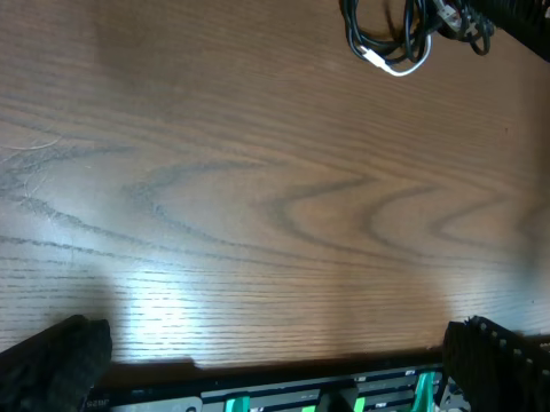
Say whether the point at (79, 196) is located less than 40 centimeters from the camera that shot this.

yep

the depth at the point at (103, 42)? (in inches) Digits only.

9.8

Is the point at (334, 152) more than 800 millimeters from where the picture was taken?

nope

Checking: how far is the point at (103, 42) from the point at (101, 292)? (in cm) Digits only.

18.5

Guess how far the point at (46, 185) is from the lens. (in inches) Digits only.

10.2

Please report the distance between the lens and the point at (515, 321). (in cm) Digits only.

50.8

